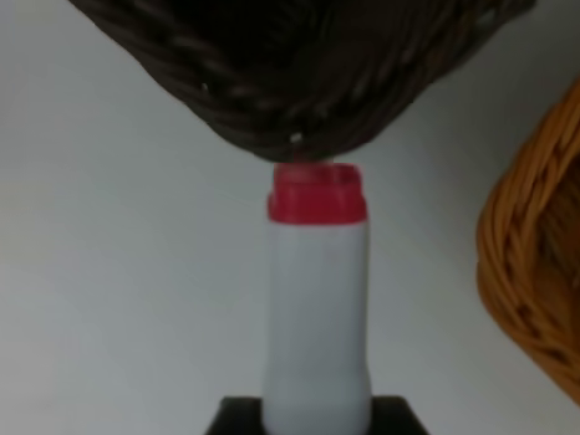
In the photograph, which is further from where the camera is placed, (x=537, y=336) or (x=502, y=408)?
(x=502, y=408)

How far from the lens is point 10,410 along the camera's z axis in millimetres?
284

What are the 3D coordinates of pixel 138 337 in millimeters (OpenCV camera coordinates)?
(-58, 46, 289)

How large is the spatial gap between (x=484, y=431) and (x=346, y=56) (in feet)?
0.572

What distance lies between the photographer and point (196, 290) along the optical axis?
0.291 metres

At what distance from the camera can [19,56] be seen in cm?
27.8

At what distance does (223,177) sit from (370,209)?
0.059 meters

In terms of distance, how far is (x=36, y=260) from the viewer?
28.3 cm

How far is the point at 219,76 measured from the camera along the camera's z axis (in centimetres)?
19.7

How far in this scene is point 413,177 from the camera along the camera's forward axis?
301 millimetres

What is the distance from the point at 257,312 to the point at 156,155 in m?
0.071

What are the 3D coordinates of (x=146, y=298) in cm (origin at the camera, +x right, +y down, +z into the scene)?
(-5.5, 3.1, 28.9)

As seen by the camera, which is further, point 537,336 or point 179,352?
point 179,352

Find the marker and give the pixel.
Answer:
[318, 279]

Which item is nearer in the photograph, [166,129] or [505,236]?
[505,236]

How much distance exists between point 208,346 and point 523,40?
0.566 ft

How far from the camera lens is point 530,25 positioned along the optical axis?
30.3 centimetres

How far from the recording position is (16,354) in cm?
28.3
